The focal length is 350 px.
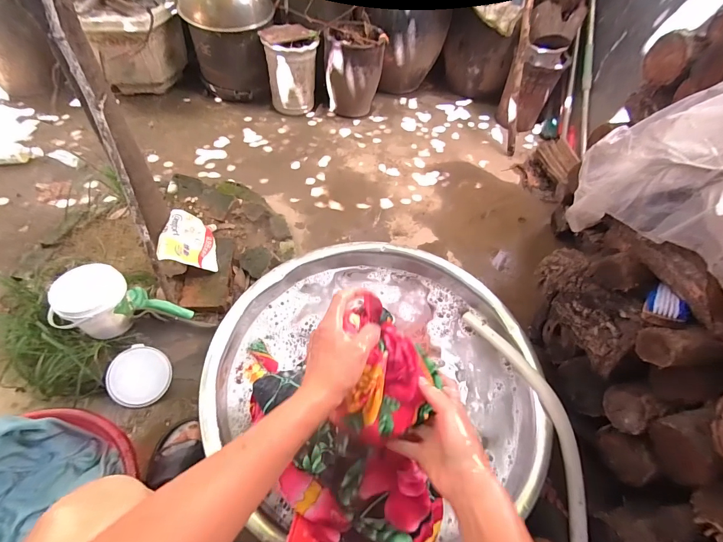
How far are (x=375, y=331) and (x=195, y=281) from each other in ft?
2.144

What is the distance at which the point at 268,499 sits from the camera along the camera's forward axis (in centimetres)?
56.9

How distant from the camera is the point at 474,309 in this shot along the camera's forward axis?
2.735 ft

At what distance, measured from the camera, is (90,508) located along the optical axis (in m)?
0.289

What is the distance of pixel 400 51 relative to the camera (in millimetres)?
1404

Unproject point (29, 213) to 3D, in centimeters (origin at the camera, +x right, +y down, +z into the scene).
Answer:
(-102.4, -17.8, 107.8)

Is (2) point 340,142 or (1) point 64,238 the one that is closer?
(1) point 64,238

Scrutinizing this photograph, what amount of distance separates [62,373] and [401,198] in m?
1.041

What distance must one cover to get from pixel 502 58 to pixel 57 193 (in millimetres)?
1714

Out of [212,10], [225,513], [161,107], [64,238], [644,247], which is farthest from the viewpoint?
[161,107]

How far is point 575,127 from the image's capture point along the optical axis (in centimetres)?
137.7

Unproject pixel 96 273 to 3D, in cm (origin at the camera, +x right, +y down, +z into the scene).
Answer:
(-55.5, 0.4, 73.3)

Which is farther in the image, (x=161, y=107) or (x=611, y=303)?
(x=161, y=107)

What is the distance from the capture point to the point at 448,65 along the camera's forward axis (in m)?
1.617

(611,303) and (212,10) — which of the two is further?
(212,10)

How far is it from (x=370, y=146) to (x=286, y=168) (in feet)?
1.168

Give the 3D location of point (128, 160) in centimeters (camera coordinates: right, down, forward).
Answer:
(-51.9, -24.7, 77.8)

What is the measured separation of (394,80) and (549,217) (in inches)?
34.05

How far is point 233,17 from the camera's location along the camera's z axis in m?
1.270

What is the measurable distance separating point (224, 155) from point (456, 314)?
40.91 inches

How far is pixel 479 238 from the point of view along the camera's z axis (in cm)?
117.4

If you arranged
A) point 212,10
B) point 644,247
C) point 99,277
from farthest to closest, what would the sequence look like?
point 212,10 > point 99,277 > point 644,247

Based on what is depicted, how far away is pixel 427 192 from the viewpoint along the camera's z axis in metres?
1.289
